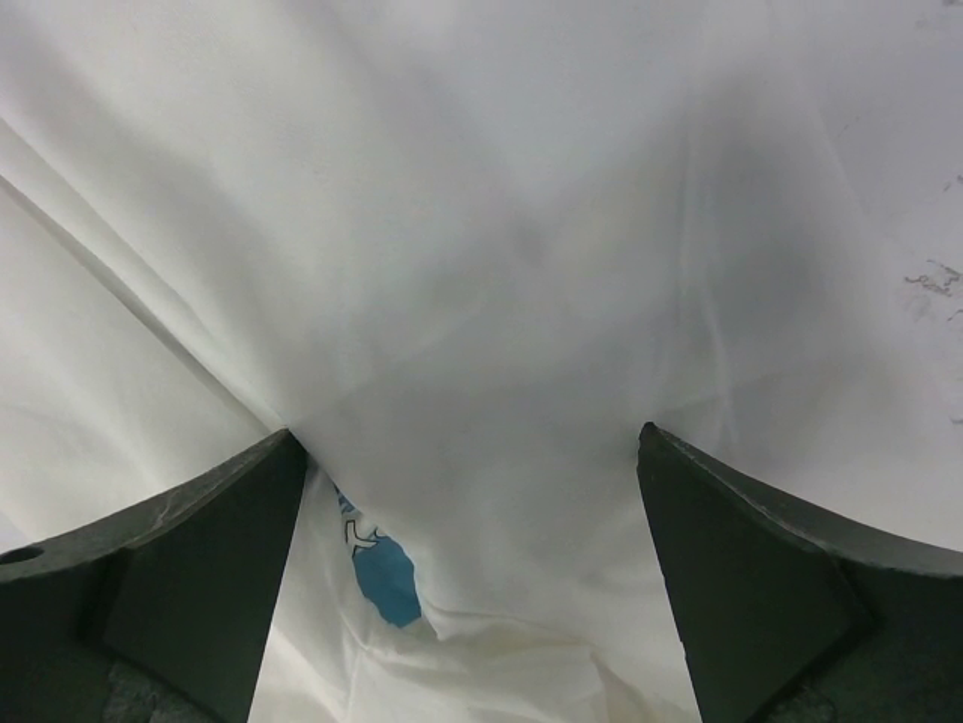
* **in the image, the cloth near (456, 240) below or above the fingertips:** above
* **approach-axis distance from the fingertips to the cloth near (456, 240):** 26 millimetres
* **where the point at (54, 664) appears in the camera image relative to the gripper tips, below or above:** below
